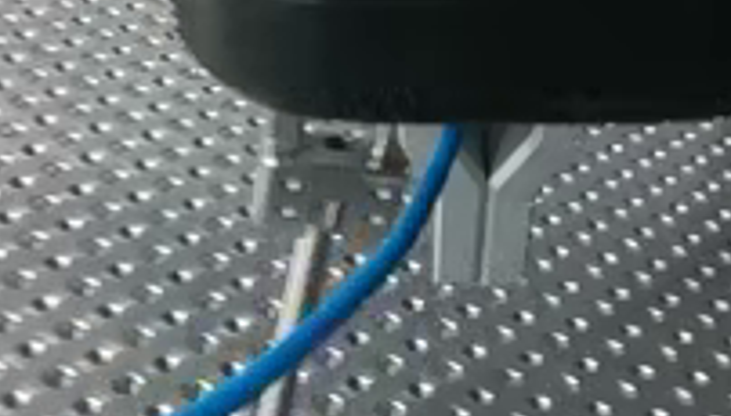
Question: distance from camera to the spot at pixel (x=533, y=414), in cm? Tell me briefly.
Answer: Estimated at 35.0 centimeters.

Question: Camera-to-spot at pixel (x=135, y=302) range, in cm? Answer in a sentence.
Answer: It's roughly 35.7 centimeters from the lens.

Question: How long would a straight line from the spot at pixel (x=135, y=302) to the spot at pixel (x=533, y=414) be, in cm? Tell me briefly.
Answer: Close to 13.3 centimeters.

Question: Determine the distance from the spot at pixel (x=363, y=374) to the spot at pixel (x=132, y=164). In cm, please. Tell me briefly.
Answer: 12.8 centimeters or so.

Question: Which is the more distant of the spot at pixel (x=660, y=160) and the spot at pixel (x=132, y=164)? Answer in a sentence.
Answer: The spot at pixel (x=660, y=160), it's more distant.

